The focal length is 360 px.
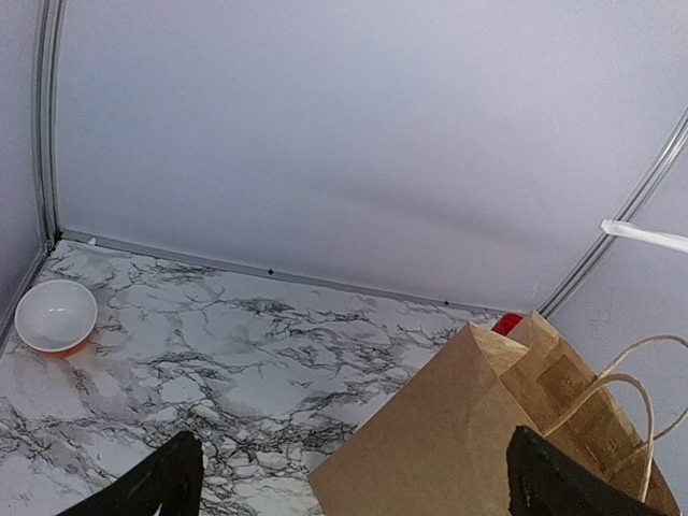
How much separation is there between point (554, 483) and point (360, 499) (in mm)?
318

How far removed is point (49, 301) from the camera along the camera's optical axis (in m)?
0.375

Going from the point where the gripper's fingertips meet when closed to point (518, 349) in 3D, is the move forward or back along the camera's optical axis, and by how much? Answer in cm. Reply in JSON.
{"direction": "forward", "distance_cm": 15.6}

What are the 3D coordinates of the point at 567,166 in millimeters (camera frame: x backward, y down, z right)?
(-633, -202, 442)

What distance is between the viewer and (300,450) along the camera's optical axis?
1.390 ft

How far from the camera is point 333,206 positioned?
0.617 m

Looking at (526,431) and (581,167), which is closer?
(526,431)

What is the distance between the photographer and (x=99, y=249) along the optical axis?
1.705 ft

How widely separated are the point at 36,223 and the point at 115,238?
159mm

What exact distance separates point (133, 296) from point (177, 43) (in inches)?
14.81

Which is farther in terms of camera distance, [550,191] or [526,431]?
[550,191]

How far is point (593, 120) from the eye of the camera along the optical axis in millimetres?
568

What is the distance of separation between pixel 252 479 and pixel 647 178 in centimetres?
101.8

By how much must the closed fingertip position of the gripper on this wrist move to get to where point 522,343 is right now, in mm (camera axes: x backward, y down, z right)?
(-186, 13, 145)

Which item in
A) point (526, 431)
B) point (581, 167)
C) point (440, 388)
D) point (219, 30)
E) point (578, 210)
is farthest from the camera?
point (578, 210)

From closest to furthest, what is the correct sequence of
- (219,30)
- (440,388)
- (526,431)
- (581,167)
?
(526,431) → (440,388) → (219,30) → (581,167)

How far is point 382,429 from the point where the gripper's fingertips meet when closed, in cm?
22.8

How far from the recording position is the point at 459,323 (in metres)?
0.766

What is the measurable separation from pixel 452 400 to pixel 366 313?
17.32 inches

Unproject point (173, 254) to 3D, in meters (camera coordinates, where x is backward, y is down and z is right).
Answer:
(-0.592, -0.019, -0.314)

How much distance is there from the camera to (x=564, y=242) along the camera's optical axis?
2.560 feet

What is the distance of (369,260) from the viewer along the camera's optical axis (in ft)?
2.334

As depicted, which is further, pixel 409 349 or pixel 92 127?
pixel 409 349

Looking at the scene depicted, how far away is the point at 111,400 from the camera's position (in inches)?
14.22

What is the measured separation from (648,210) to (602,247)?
0.532 ft

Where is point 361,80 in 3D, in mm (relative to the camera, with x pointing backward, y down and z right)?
(-478, -267, 16)

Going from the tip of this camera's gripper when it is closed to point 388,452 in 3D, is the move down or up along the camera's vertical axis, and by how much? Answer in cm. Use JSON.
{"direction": "down", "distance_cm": 11.2}
